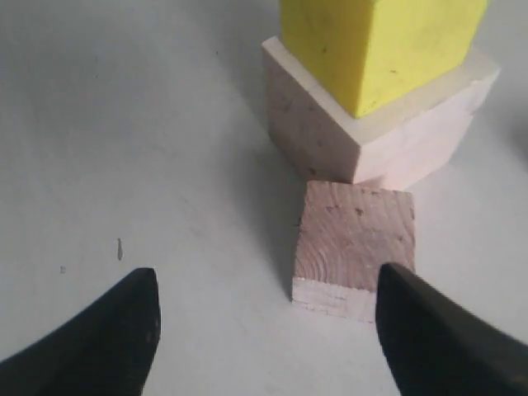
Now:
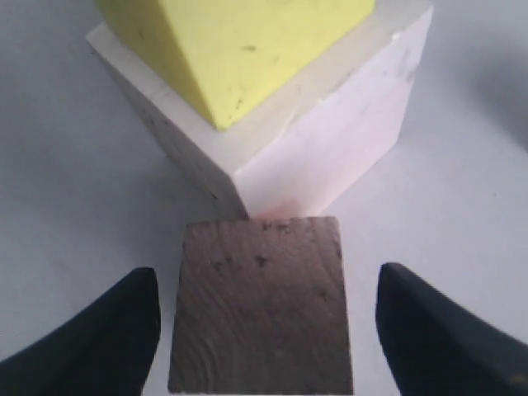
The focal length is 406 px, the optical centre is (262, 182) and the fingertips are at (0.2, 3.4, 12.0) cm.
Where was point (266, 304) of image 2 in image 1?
[361, 237]
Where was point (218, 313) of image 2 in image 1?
[328, 237]
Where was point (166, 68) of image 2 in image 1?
[331, 74]
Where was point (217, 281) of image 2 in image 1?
[328, 218]
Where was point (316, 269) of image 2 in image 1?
[396, 223]
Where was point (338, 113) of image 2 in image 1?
[427, 124]
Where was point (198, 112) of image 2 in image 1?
[341, 105]
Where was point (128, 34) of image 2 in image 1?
[304, 47]
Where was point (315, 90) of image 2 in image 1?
[419, 105]
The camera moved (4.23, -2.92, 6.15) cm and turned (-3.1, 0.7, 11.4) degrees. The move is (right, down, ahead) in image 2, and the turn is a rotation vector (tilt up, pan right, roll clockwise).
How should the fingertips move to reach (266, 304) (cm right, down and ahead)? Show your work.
Match in image 1: (361, 237)
Lens distortion: small
Without the rotation = (361, 237) rotated by (3.1, -0.7, -11.4) degrees = (362, 195)
Shift in y = 195 - 304 = -109 px
Pixels from centre = 195 - 182 = 13 px
Depth = (focal length × move down - pixels from centre × move ahead) / shift = (406 × (-2.92) - 13 × 6.15) / (-109) = (-1185.52 - 79.95) / (-109) = -1265.47 / (-109) = 11.6 cm
Right of the camera = (x - centre x) × depth / focal length = (266 - 262) × 11.6 / 406 = 0.1 cm
Down from the camera = (y - centre y) × depth / focal length = (304 - 182) × 11.6 / 406 = 3.5 cm
Offset = (right, down, depth) - fingertips = (0.1, 3.5, 11.6) - (0.2, 3.4, 12.0) = (-0.1, 0.1, -0.4) cm
Is that point where the fingertips would close? yes
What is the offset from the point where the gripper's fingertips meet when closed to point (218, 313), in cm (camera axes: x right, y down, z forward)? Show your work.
Match in image 1: (328, 237)
Lens distortion: small
Without the rotation = (328, 237) rotated by (3.1, -0.7, -11.4) degrees = (330, 201)
Shift in x = 330 - 218 = 112 px
Pixels from centre = 330 - 262 = 68 px
Depth = (focal length × move right - pixels from centre × move ahead) / shift = (406 × 4.23 - 68 × 6.15) / 112 = (1717.38 - 418.2) / 112 = 1299.18 / 112 = 11.6 cm
Right of the camera = (x - centre x) × depth / focal length = (218 - 262) × 11.6 / 406 = -1.3 cm
Down from the camera = (y - centre y) × depth / focal length = (313 - 182) × 11.6 / 406 = 3.7 cm
Offset = (right, down, depth) - fingertips = (-1.3, 3.7, 11.6) - (0.2, 3.4, 12.0) = (-1.5, 0.3, -0.4) cm
Is that point where the fingertips would close? yes
